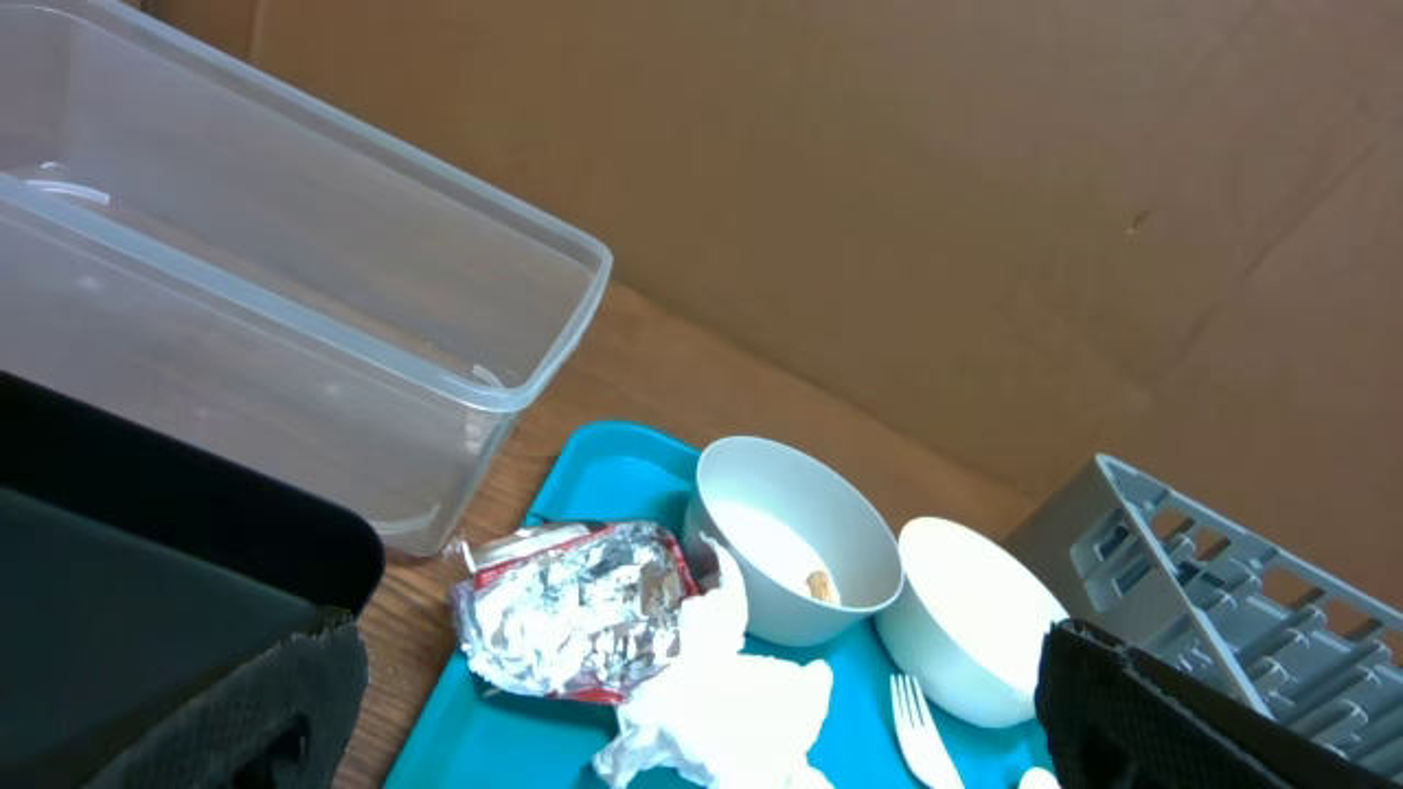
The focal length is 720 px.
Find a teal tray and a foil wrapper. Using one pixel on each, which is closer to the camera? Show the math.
Teal tray: at (498, 741), depth ≈ 24.6 cm
Foil wrapper: at (573, 601), depth ≈ 27.3 cm
Depths: 24.6 < 27.3
Answer: teal tray
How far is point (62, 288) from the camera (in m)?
0.234
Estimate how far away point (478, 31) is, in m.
0.563
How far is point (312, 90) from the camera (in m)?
0.603
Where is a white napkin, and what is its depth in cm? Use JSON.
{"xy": [724, 715], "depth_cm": 26.6}
